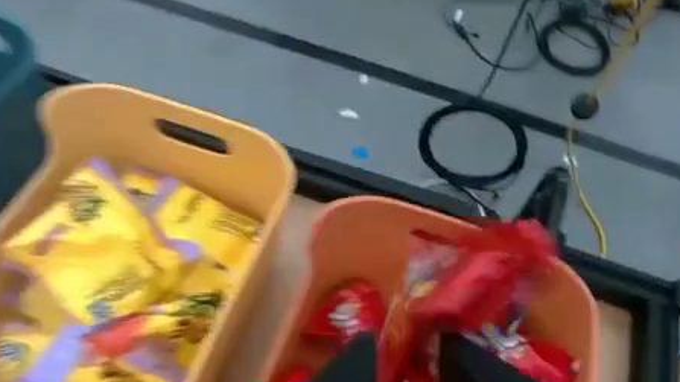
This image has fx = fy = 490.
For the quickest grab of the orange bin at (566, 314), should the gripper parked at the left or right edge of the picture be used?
right

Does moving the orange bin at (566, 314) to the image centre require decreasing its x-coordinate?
yes

